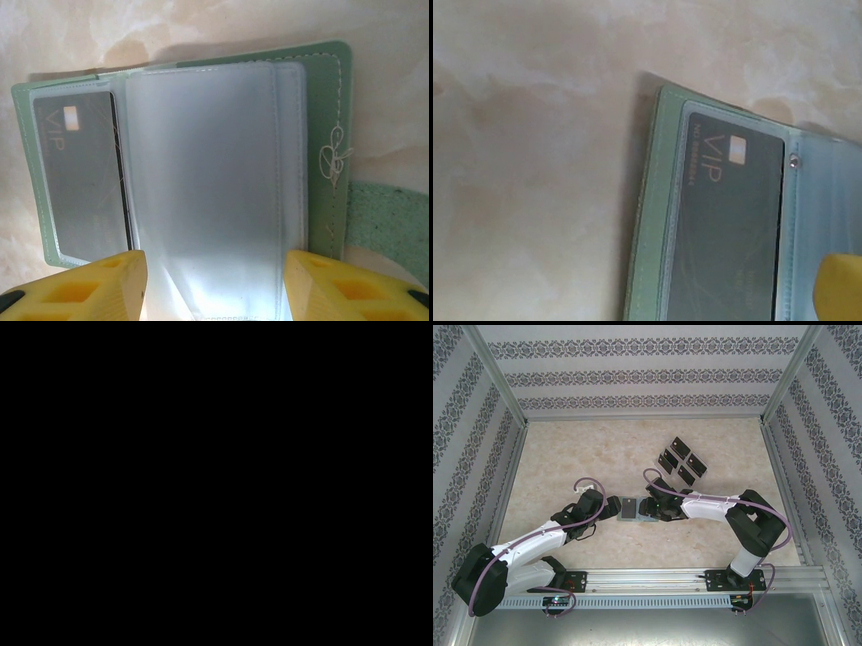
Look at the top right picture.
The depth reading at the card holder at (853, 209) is 20.9 centimetres.
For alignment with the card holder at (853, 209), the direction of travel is right.
